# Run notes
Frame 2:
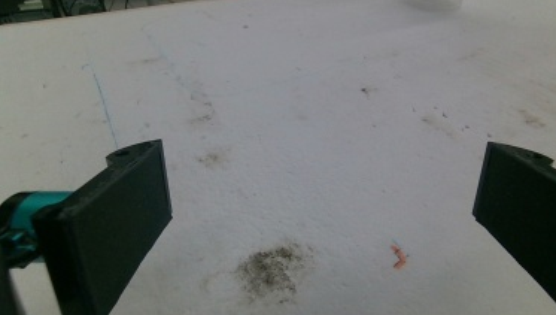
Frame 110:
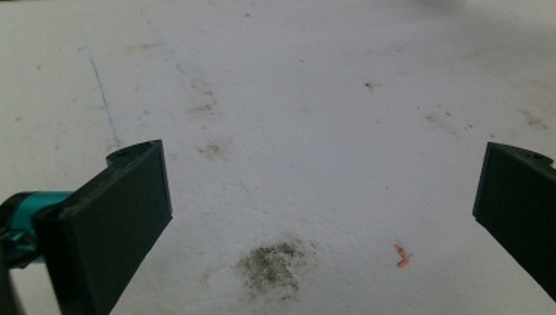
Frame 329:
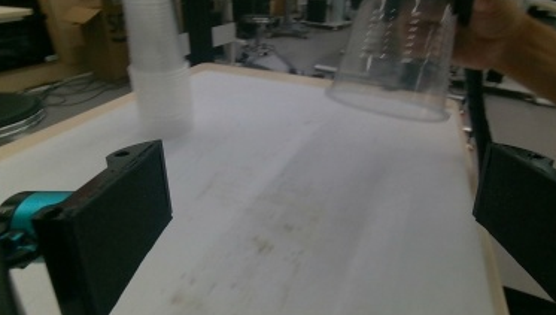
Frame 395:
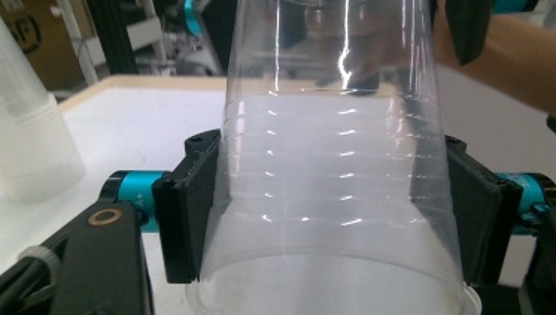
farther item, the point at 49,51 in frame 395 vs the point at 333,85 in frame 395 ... the point at 49,51 in frame 395
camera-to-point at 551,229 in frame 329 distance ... 69 millimeters
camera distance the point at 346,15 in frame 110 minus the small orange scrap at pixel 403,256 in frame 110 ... 207 millimeters
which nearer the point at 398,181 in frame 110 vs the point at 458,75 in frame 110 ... the point at 398,181 in frame 110
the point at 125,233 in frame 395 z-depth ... 65 millimeters
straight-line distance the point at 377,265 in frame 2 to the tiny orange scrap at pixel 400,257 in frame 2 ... 11 millimeters
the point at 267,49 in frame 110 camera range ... 270 millimeters
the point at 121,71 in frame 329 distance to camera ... 2474 millimeters
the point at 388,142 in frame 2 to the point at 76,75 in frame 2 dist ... 232 millimeters
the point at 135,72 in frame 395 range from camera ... 1350 millimeters
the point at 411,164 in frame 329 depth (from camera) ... 397 millimeters
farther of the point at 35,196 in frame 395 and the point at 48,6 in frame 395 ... the point at 48,6 in frame 395
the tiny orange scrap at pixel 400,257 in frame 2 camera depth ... 139 millimeters
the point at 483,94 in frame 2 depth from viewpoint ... 243 millimeters
